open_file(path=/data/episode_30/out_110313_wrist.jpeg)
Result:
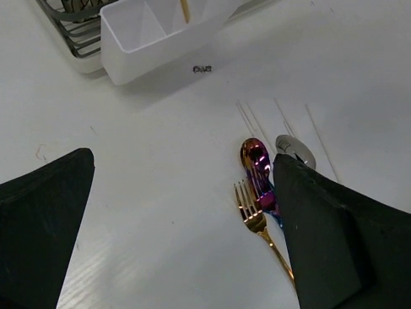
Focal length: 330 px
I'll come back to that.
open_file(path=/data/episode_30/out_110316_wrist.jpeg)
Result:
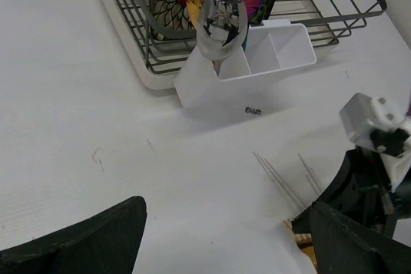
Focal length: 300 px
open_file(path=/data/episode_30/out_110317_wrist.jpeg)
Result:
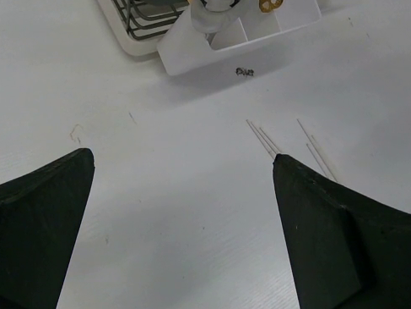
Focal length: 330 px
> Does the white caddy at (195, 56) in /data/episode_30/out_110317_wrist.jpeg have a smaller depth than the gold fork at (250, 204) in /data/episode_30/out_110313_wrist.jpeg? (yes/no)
yes
